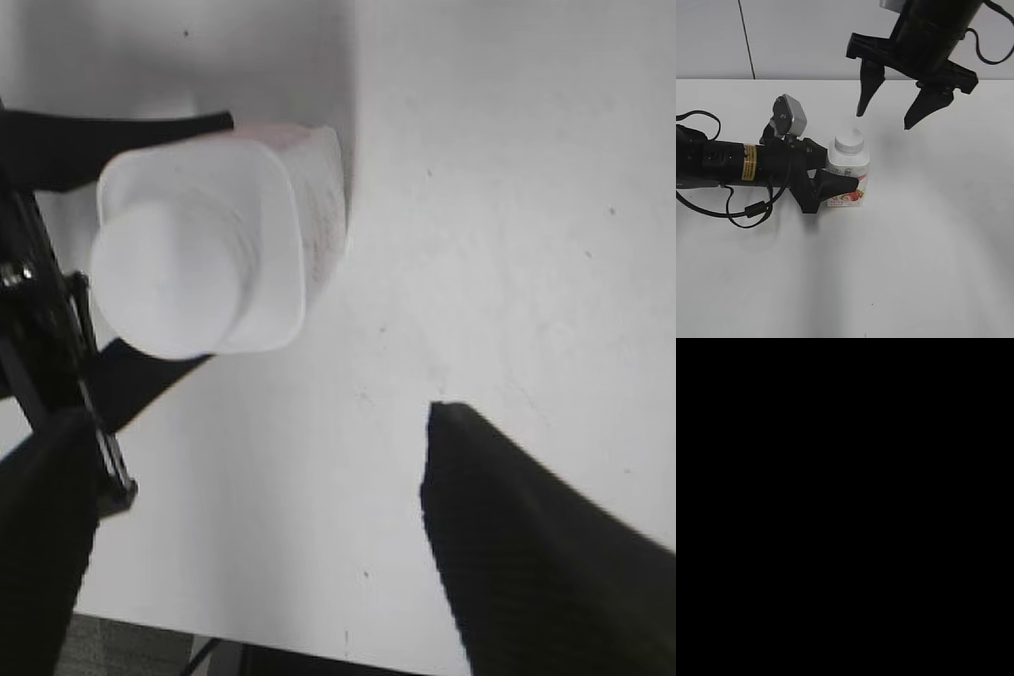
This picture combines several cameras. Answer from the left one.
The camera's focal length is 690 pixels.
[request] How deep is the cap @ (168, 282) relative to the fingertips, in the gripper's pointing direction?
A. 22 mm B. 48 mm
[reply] B
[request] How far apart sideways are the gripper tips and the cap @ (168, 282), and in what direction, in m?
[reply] 0.020 m to the left
